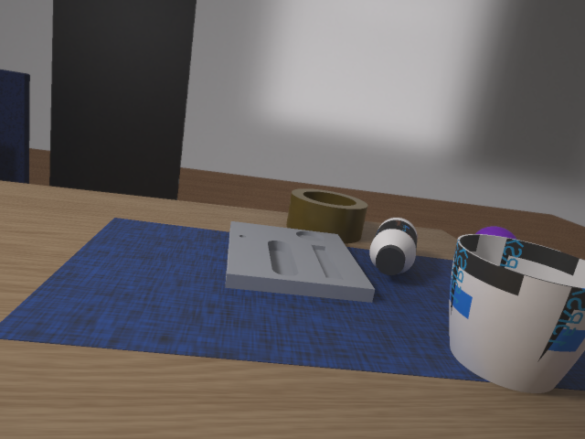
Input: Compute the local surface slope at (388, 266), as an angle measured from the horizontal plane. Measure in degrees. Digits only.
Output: 90
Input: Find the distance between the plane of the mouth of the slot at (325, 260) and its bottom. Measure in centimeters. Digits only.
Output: 0.5
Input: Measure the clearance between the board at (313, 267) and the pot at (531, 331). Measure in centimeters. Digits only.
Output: 7.3
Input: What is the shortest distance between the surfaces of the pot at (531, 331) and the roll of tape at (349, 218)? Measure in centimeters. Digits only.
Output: 21.7
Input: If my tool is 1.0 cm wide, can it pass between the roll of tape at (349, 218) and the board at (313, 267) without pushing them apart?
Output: nope
